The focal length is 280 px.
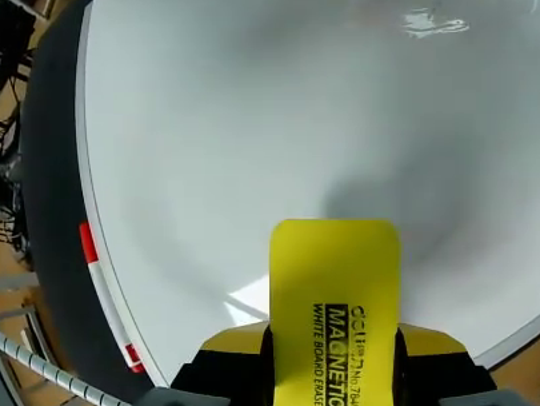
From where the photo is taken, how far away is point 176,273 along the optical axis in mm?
198

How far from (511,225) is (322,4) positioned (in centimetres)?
22.3

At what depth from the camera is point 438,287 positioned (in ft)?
0.497

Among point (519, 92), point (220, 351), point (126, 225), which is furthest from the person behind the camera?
point (126, 225)

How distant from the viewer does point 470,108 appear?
0.151 metres

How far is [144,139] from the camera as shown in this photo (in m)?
0.215

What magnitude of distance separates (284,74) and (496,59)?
0.554 ft

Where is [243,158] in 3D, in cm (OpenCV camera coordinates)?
(-1.9, -3.0, 19.0)

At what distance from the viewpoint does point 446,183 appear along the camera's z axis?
154 mm

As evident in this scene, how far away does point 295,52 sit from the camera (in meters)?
0.186

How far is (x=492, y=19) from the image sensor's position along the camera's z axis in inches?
5.70

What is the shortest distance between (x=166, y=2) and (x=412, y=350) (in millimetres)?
344

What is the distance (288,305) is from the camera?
0.096 metres

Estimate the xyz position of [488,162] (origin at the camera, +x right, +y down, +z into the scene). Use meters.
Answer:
(0.145, -0.029, 0.146)

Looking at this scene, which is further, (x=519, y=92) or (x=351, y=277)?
(x=519, y=92)

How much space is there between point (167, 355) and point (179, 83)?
0.722 ft

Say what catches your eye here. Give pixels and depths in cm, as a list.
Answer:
- flat yellow rectangular eraser (334, 305): 9.2 cm

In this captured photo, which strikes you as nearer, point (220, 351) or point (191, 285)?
point (220, 351)
